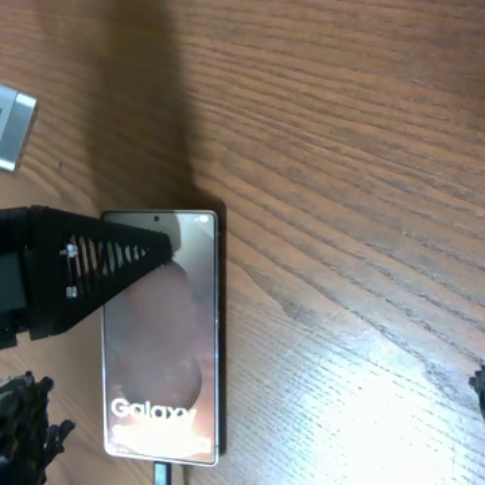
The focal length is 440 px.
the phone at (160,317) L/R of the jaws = left
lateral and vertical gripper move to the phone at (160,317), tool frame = left 2.2 inches / down 3.6 inches
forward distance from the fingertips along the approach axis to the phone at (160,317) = 6.4 inches
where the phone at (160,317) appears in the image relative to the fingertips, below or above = above
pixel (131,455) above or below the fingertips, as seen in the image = below
